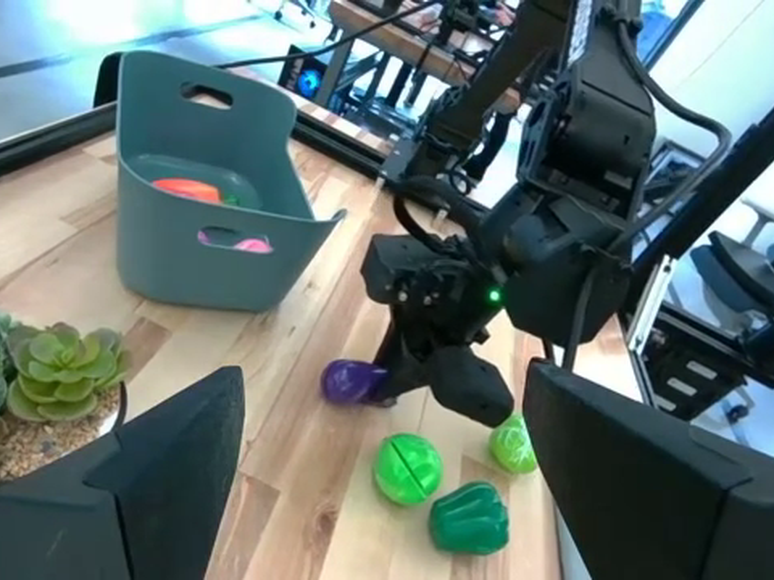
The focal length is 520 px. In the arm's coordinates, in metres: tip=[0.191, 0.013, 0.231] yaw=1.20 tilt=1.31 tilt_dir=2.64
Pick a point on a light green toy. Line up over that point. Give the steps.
Light green toy: at (511, 450)
Where the gripper would land: below the image
Gap right in the image ~ 0.247 m
Gap up in the image ~ 0.198 m
Image right, in the arm's axes = (cos(yaw), sin(yaw)) = (cos(1.20), sin(1.20)) = (0.362, 0.932)
Image up, in the arm's axes = (-sin(yaw), cos(yaw)) = (-0.932, 0.362)
Move = gap right * image right + gap up * image up = 0.247 * (0.362, 0.932) + 0.198 * (-0.932, 0.362) = (-0.095, 0.302) m
New position = tip + move = (0.191, 0.013) + (-0.095, 0.302) = (0.096, 0.315) m
Length of the move = sqrt((-0.095)**2 + 0.302**2) = 0.317 m
Lined up already (within 0.02 m)? 0.317 >= 0.02, so no
